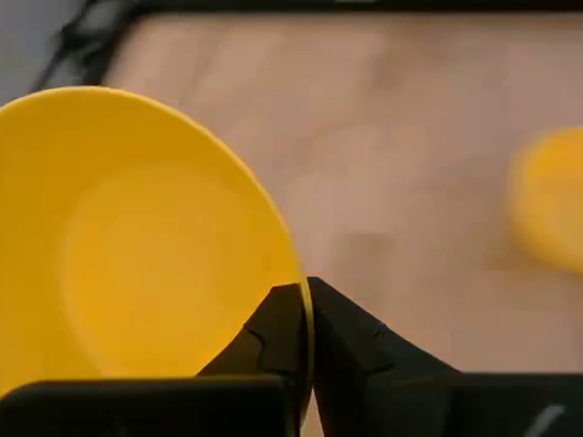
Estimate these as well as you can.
1. Tell me which of the spot at pixel (x=465, y=237) and the yellow mini bowl @ (x=98, y=248) sits nearer to the lens.
the yellow mini bowl @ (x=98, y=248)
2. 300mm — is the spot at pixel (x=62, y=50) closer than that to the camera?
nope
3. depth check: the spot at pixel (x=361, y=120) vs the spot at pixel (x=80, y=299), which is farther
the spot at pixel (x=361, y=120)
4. The yellow mini bowl @ (x=98, y=248) is how far from the spot at pixel (x=16, y=192)?
roughly 32mm
